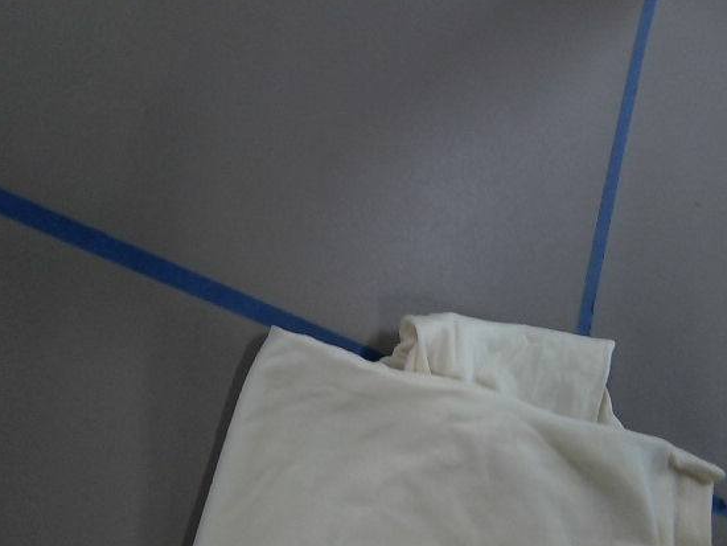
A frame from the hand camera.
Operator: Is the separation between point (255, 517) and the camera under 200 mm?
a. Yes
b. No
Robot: b
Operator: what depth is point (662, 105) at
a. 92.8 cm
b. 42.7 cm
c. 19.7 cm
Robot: b
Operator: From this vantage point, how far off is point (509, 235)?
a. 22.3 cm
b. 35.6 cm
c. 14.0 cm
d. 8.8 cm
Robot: b
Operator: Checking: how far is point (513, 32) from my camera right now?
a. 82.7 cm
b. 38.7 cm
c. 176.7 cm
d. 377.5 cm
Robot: b
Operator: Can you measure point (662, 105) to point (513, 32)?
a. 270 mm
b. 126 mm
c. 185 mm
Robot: b
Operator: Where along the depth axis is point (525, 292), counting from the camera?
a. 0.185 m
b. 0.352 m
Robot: b
